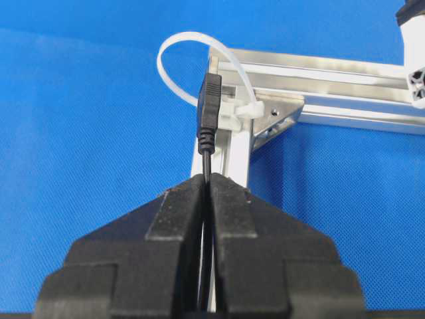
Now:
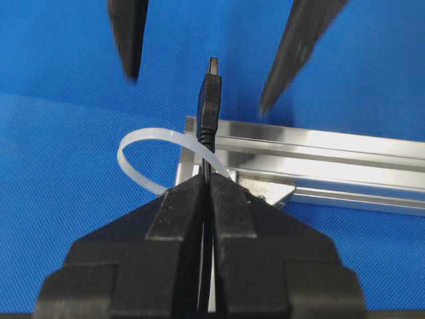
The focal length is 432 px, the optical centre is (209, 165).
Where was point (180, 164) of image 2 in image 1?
hidden
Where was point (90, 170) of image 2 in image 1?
[122, 99]
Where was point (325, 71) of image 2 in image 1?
[329, 16]
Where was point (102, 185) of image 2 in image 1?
[133, 111]
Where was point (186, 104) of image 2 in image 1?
hidden
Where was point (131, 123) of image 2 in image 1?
hidden
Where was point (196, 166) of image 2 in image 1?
hidden
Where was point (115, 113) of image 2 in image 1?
[142, 52]
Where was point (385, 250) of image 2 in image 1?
[382, 161]
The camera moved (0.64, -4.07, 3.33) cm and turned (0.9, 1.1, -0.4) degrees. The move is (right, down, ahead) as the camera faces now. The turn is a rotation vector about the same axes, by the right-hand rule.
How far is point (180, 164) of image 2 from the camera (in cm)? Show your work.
In image 1: hidden, so can't triangulate
Depth by eye ≈ 20.9 cm
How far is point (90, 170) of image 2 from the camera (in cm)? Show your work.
In image 1: (122, 99)
Lens distortion: small
Without the rotation = (122, 99) rotated by (-0.9, -1.1, 0.4) degrees = (114, 105)
Parallax in y = 105 − 170 = -65 px
Pixels from centre = 105 − 165 = -60 px
Depth = (focal length × move down − pixels from centre × move ahead) / parallax = (432 × (-4.07) − (-60) × 3.33) / (-65) = (-1758.24 − (-199.8)) / (-65) = -1558.44 / (-65) = 24.0 cm
